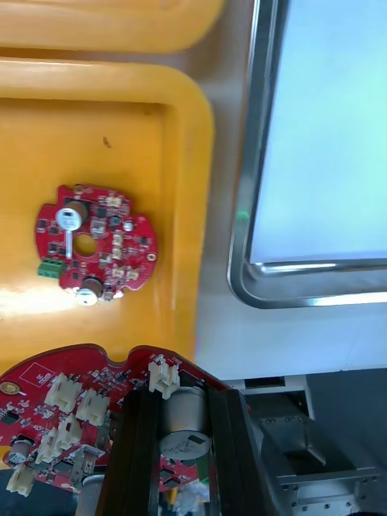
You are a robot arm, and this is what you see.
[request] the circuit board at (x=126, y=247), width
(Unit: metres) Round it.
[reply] 0.09 m
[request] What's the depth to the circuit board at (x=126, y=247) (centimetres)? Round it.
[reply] 23 cm
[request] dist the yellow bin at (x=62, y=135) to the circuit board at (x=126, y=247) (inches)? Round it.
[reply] 3 in
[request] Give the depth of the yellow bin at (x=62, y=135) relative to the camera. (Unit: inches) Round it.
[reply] 8 in
